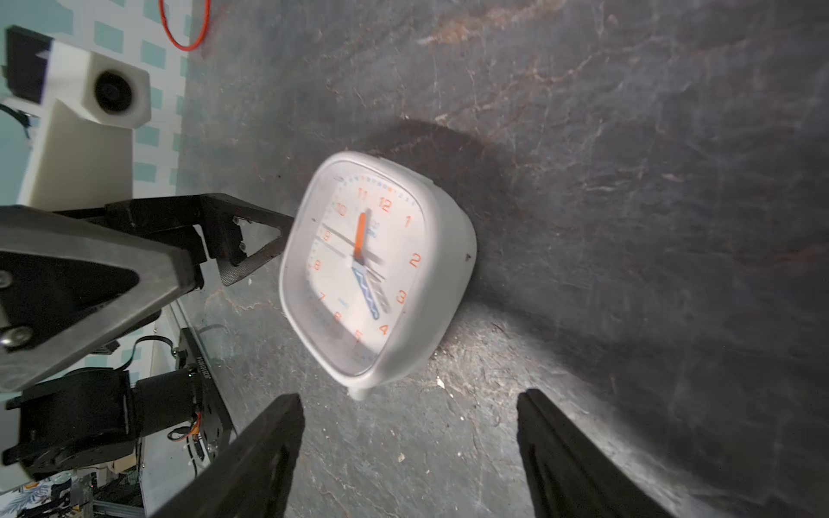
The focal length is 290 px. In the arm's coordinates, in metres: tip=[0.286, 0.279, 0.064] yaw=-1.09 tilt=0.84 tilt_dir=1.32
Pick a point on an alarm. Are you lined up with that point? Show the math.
Alarm: at (378, 257)
Spot straight below the gripper: (483, 371)
Offset right in the image ≈ -0.030 m
Offset up in the image ≈ 0.050 m
Image right, in the arm's axes = (cos(yaw), sin(yaw)) = (cos(-1.09), sin(-1.09)) = (0.462, -0.887)
Image up, in the arm's axes = (-sin(yaw), cos(yaw)) = (0.887, 0.462)
Move = offset right × image right + offset up × image up = -0.030 × (0.462, -0.887) + 0.050 × (0.887, 0.462) = (0.030, 0.050) m
Target = tip + move = (0.286, 0.279) + (0.030, 0.050) = (0.316, 0.329) m
Length of the move = √(0.030² + 0.050²) = 0.058 m
Lined up (within 0.02 m)? 0.058 ≥ 0.02, so no
